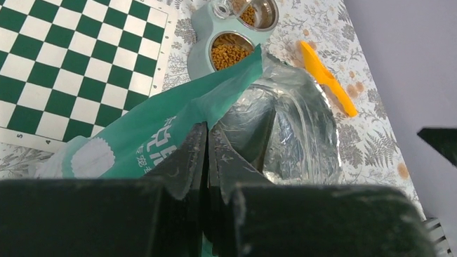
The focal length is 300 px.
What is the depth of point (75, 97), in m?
0.473
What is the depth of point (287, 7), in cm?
79.6
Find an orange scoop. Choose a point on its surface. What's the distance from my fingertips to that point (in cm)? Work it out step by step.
Where the fingertips would meet: pixel (206, 129), depth ≈ 14.9 cm
Orange scoop: pixel (309, 53), depth ≈ 69.8 cm
Ahead = object depth - fingertip depth = 69.8 - 14.9 = 54.9 cm
Right of the fingertips ≈ 23.0 cm
Down from the fingertips ≈ -10.6 cm
Distance = √(ahead² + right² + down²) = √(54.9² + 23.0² + (-10.6)²) = 60.5 cm
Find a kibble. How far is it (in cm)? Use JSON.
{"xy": [229, 53], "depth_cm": 61.4}
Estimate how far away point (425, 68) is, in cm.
76.7
